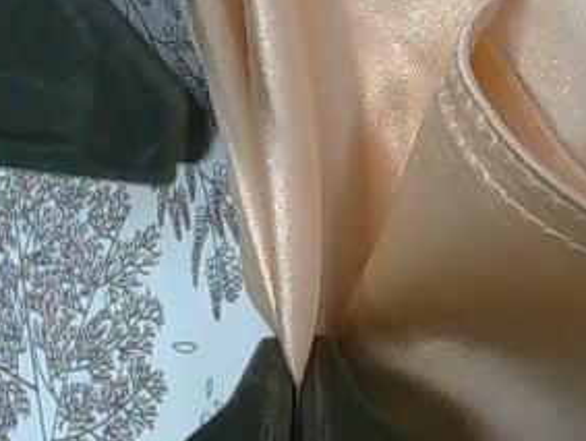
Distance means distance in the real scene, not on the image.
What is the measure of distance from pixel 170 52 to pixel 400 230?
0.09 meters

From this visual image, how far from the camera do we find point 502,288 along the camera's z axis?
121 millimetres

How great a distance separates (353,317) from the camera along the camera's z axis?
14.3 cm

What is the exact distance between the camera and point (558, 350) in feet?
0.39

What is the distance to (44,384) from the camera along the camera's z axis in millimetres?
207

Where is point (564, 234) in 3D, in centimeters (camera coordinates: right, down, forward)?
(3.8, 0.2, 11.2)

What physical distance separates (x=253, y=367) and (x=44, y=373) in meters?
0.10

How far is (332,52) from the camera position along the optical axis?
5.88 inches

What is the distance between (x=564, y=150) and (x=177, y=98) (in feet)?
0.21

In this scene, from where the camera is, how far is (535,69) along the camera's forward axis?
0.13 meters

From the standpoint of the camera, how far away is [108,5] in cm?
10.0

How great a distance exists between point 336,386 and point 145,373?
0.08 m

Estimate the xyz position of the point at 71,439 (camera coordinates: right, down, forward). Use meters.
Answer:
(-0.054, 0.054, 0.197)

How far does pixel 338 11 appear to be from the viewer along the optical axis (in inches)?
5.94

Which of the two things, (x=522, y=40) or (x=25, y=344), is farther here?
(x=25, y=344)

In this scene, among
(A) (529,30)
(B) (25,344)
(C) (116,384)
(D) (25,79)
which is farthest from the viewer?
(B) (25,344)

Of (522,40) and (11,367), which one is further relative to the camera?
(11,367)

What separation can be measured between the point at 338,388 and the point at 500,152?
40 mm

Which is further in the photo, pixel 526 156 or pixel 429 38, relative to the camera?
pixel 429 38

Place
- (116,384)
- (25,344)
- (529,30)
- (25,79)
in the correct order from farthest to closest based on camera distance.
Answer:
1. (25,344)
2. (116,384)
3. (529,30)
4. (25,79)

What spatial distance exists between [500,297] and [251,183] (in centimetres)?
5.1

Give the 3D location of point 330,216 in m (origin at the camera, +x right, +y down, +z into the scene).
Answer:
(0.007, -0.001, 0.143)

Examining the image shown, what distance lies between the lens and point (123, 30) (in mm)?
101
